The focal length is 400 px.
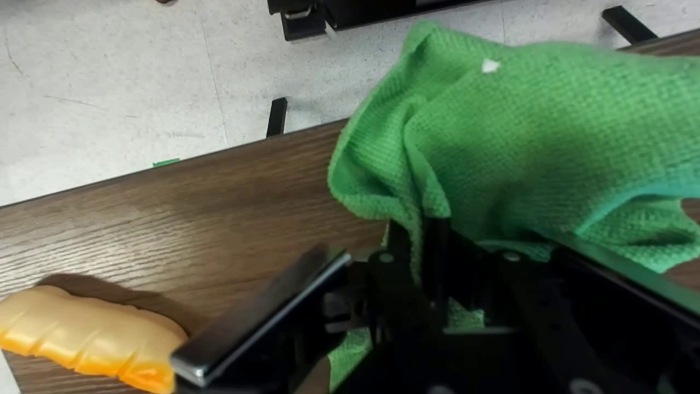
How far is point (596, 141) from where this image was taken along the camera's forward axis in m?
0.132

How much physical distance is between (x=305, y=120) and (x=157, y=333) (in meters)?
0.736

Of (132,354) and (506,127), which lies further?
(132,354)

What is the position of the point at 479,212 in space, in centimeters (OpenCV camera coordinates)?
(5.1, 0.6, 15.9)

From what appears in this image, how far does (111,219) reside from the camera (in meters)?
0.197

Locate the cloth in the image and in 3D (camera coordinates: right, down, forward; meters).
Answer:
(552, 120), at (0.069, -0.026, 0.137)

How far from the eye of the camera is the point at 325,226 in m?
0.185

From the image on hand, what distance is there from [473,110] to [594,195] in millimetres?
50

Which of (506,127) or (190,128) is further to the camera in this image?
(190,128)

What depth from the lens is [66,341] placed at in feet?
0.610

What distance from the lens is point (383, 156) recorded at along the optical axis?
0.155 m

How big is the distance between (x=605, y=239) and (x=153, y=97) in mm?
977

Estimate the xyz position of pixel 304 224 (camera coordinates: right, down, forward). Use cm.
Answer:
(-2.1, 1.2, 18.6)

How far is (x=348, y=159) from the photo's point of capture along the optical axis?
0.524 ft

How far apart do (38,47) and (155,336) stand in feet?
3.467

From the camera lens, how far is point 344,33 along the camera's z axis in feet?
2.724

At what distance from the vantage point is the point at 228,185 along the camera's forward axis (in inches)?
7.31

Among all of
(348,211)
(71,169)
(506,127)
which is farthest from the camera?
(71,169)
